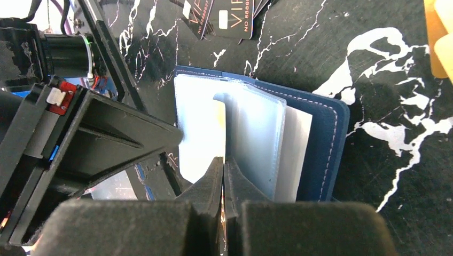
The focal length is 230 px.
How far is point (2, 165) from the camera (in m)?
0.12
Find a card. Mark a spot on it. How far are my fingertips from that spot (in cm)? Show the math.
Where the fingertips would meet: at (223, 160), depth ≈ 14.9 cm
Card: at (297, 119), depth ≈ 10.9 cm
Ahead = object depth − fingertip depth = 10.9 − 14.9 = -4.0 cm
Right of the fingertips ≈ 3.5 cm
Down from the fingertips ≈ -2.4 cm
Distance = √(ahead² + right² + down²) = √((-4.0)² + 3.5² + (-2.4)²) = 5.8 cm
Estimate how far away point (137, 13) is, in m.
0.24
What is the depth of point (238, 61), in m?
0.15
